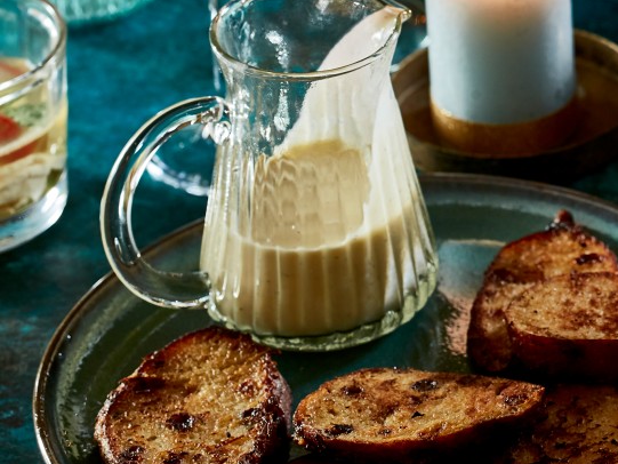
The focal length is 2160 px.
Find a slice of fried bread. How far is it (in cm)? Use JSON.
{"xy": [410, 414], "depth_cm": 72.2}
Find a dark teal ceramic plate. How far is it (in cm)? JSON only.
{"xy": [428, 346], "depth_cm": 79.0}
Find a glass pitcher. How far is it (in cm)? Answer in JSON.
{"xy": [294, 174], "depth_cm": 77.1}
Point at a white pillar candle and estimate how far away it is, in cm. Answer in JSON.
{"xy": [499, 15], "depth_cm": 87.2}
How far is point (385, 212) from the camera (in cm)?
78.4
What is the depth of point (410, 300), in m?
0.802
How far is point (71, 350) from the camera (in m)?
0.785
